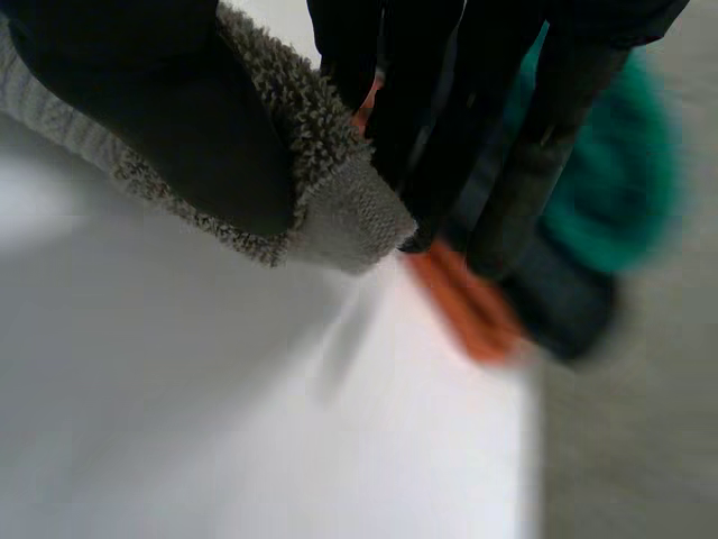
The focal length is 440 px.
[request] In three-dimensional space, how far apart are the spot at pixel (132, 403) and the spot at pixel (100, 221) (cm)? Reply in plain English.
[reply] The straight-line distance between the spot at pixel (132, 403) and the spot at pixel (100, 221) is 6.3 cm.
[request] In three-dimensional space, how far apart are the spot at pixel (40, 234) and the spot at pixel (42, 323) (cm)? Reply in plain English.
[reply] The straight-line distance between the spot at pixel (40, 234) and the spot at pixel (42, 323) is 3.0 cm.
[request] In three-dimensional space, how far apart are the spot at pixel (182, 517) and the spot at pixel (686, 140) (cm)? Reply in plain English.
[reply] The straight-line distance between the spot at pixel (182, 517) and the spot at pixel (686, 140) is 67.4 cm.
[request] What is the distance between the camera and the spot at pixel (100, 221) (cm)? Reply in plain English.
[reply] The estimated depth of the spot at pixel (100, 221) from the camera is 15.1 cm.
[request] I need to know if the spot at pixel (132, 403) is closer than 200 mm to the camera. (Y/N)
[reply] Y
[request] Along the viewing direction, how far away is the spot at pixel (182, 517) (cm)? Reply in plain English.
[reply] Looking through the camera, the spot at pixel (182, 517) is about 12.5 cm away.
